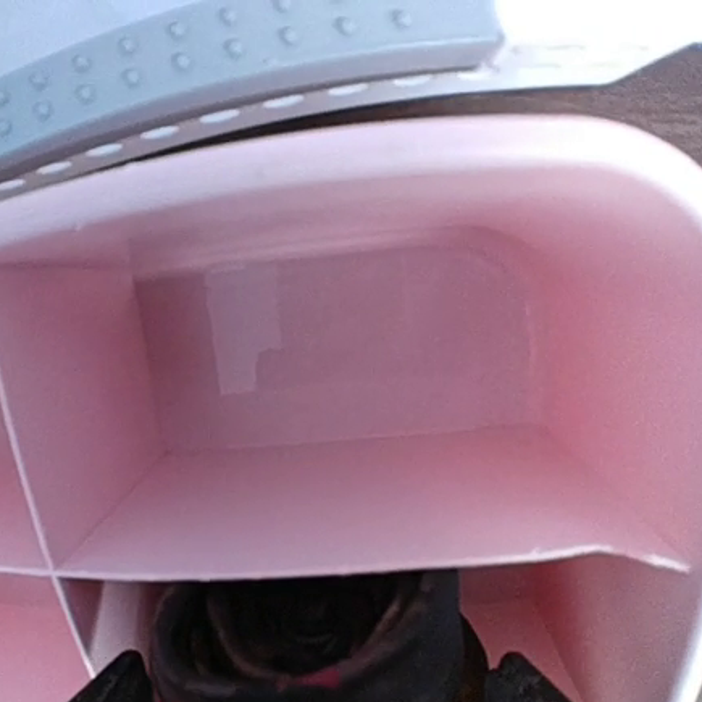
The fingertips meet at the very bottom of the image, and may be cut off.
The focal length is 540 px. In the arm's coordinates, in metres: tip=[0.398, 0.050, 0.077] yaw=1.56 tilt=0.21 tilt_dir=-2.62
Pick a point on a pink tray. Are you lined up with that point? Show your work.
Pink tray: at (467, 342)
Spot straight below the gripper: (319, 685)
Gap right in the image ≈ 0.031 m
Gap up in the image ≈ 0.056 m
Image right, in the arm's axes = (cos(yaw), sin(yaw)) = (cos(1.56), sin(1.56)) = (0.011, 1.000)
Image up, in the arm's axes = (-sin(yaw), cos(yaw)) = (-1.000, 0.011)
Move = gap right * image right + gap up * image up = 0.031 * (0.011, 1.000) + 0.056 * (-1.000, 0.011) = (-0.056, 0.032) m
New position = tip + move = (0.398, 0.050) + (-0.056, 0.032) = (0.342, 0.082) m
Distance to move = sqrt((-0.056)^2 + 0.032^2) = 0.064 m
Lined up (within 0.02 m)? 0.064 >= 0.02, so no
